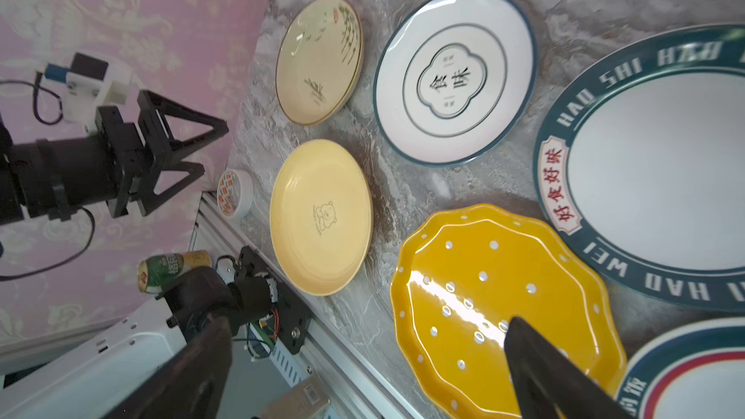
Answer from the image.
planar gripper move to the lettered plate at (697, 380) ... right 9.1 inches / down 4.8 inches
